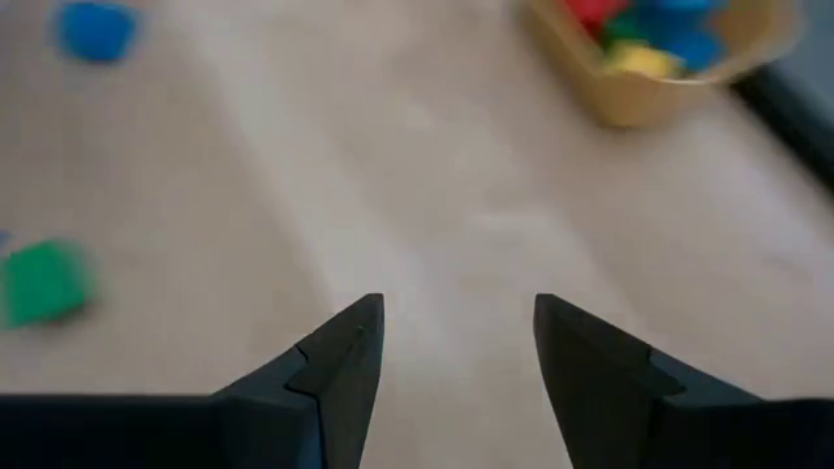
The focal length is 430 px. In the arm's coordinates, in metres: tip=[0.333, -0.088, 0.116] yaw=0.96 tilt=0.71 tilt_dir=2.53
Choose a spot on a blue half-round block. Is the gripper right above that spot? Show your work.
Blue half-round block: at (97, 25)
Where the gripper would land: (437, 350)
Gap right in the picture ≈ -0.206 m
Gap up in the picture ≈ 0.188 m
Picture right, in the arm's axes = (cos(yaw), sin(yaw)) = (cos(0.96), sin(0.96)) = (0.574, 0.819)
Picture up, in the arm's axes = (-sin(yaw), cos(yaw)) = (-0.819, 0.574)
Move = gap right * picture right + gap up * picture up = -0.206 * (0.574, 0.819) + 0.188 * (-0.819, 0.574) = (-0.272, -0.061) m
New position = tip + move = (0.333, -0.088) + (-0.272, -0.061) = (0.061, -0.149) m
Distance to move = sqrt((-0.272)^2 + (-0.061)^2) = 0.279 m
Lined up (within 0.02 m)? 0.279 >= 0.02, so no
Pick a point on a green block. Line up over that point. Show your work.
Green block: at (47, 285)
Where the gripper would land: (437, 350)
Gap right in the picture ≈ -0.191 m
Gap up in the picture ≈ 0.026 m
Picture right, in the arm's axes = (cos(yaw), sin(yaw)) = (cos(0.96), sin(0.96)) = (0.574, 0.819)
Picture up, in the arm's axes = (-sin(yaw), cos(yaw)) = (-0.819, 0.574)
Move = gap right * picture right + gap up * picture up = -0.191 * (0.574, 0.819) + 0.026 * (-0.819, 0.574) = (-0.131, -0.142) m
New position = tip + move = (0.333, -0.088) + (-0.131, -0.142) = (0.202, -0.230) m
Distance to move = sqrt((-0.131)^2 + (-0.142)^2) = 0.193 m
Lined up already (within 0.02 m)? 0.193 >= 0.02, so no
